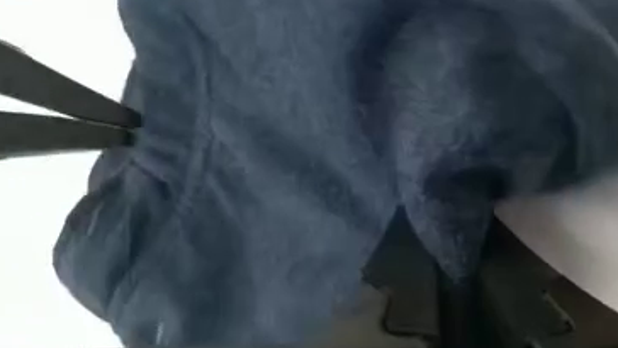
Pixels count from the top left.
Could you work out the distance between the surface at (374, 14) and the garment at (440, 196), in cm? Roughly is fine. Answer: 4cm.
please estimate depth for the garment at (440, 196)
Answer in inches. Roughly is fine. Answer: 3in.
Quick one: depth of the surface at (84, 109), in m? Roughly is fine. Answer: 0.16m.
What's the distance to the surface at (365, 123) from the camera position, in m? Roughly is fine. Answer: 0.11m.
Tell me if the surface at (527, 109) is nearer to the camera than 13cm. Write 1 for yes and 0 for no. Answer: 1
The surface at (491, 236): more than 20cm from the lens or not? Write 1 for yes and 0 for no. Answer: 0
